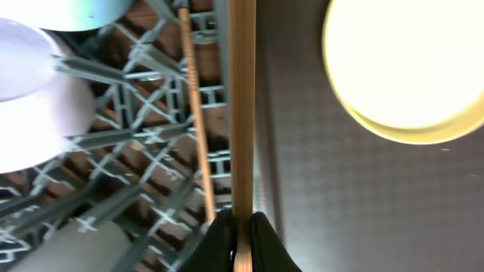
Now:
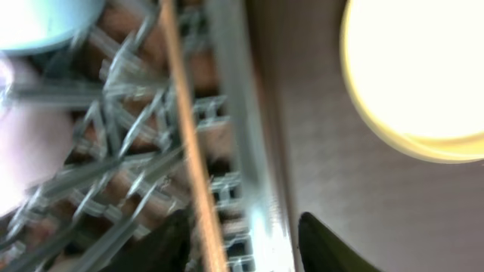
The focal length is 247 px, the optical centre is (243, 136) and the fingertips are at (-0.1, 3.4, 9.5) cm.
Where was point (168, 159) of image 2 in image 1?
[173, 135]
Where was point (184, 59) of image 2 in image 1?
[193, 50]
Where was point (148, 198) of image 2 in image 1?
[154, 167]
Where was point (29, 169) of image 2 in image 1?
[65, 126]
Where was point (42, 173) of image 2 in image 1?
[74, 132]
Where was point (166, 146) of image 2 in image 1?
[173, 122]
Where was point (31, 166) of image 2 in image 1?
[67, 124]
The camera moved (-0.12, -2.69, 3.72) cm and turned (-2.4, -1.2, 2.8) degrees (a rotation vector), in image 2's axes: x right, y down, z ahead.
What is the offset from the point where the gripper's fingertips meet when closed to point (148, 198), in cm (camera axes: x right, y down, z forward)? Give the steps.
In image 1: (154, 167)
Lens distortion: small
Without the rotation = (154, 167) rotated by (2.4, 1.2, -2.8) degrees = (162, 160)
Shift in y = 160 - 198 = -38 px
Pixels from centre = 160 - 136 = 24 px
Depth = (focal length * move down - pixels from centre * move ahead) / shift = (247 * (-2.69) - 24 * 3.72) / (-38) = (-664.43 - 89.28) / (-38) = -753.71 / (-38) = 19.8 cm
Right of the camera = (x - centre x) * depth / focal length = (148 - 243) * 19.8 / 247 = -7.6 cm
Down from the camera = (y - centre y) * depth / focal length = (198 - 136) * 19.8 / 247 = 5.0 cm
Offset = (right, down, depth) - fingertips = (-7.6, 5.0, 19.8) - (-0.1, 3.4, 9.5) = (-7.5, 1.6, 10.3) cm
Between the fingers? no
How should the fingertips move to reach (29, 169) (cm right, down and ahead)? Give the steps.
In image 1: (65, 126)
Lens distortion: small
Without the rotation = (65, 126) rotated by (2.4, 1.2, -2.8) degrees = (72, 124)
Shift in y = 124 - 169 = -45 px
Pixels from centre = 124 - 136 = -12 px
Depth = (focal length * move down - pixels from centre * move ahead) / shift = (247 * (-2.69) - (-12) * 3.72) / (-45) = (-664.43 - (-44.64)) / (-45) = -619.79 / (-45) = 13.8 cm
Right of the camera: about -12.2 cm
Down from the camera: about 1.9 cm
Offset = (right, down, depth) - fingertips = (-12.2, 1.9, 13.8) - (-0.1, 3.4, 9.5) = (-12.1, -1.5, 4.3) cm
Between the fingers? no
